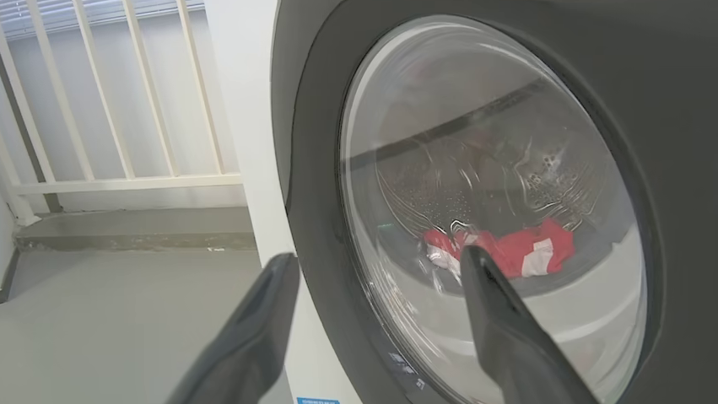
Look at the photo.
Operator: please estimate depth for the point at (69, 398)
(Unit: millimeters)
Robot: 809mm
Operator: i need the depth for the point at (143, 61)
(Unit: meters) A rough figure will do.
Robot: 1.19m
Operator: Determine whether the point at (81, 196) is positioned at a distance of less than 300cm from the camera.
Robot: yes
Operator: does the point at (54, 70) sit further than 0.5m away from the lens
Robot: yes
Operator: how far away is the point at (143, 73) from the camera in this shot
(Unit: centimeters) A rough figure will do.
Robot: 120cm
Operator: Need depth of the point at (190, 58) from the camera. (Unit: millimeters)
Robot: 1146mm
